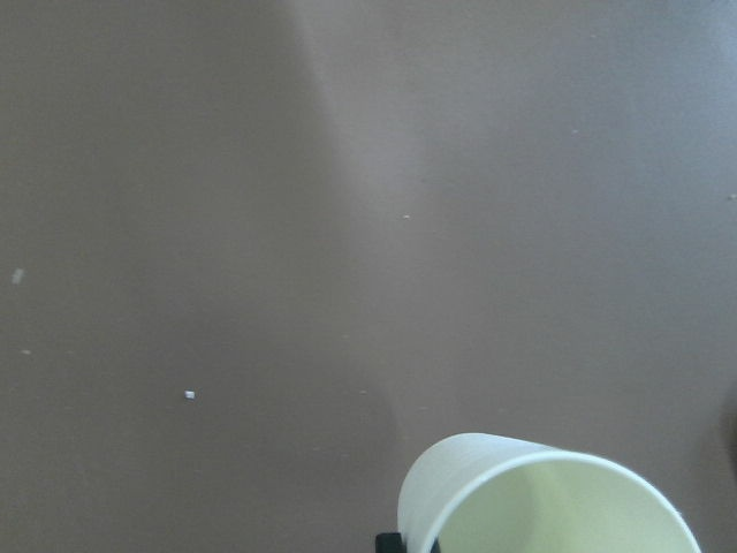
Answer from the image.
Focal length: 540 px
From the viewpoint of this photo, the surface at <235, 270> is 11 in away.
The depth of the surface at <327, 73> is 12 in.
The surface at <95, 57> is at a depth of 11 in.
